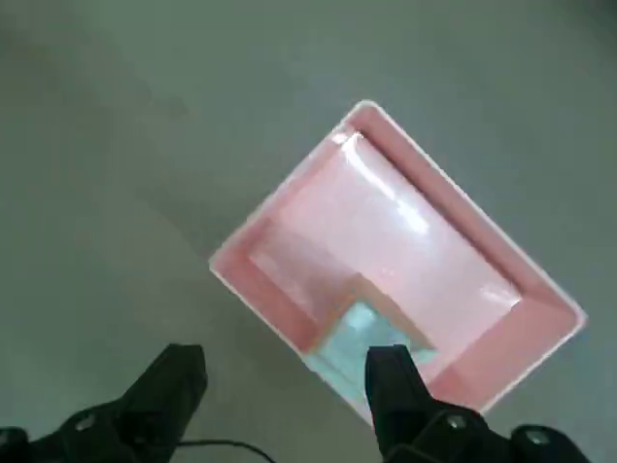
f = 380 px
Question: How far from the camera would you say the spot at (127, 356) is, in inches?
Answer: 20.5 in

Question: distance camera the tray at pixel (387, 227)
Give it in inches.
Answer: 18.8 in

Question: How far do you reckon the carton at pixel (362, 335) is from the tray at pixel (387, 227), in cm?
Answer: 16.4 cm

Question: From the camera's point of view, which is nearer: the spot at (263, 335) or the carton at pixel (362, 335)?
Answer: the carton at pixel (362, 335)

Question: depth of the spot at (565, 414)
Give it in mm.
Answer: 486 mm

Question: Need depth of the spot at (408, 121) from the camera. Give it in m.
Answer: 0.466 m

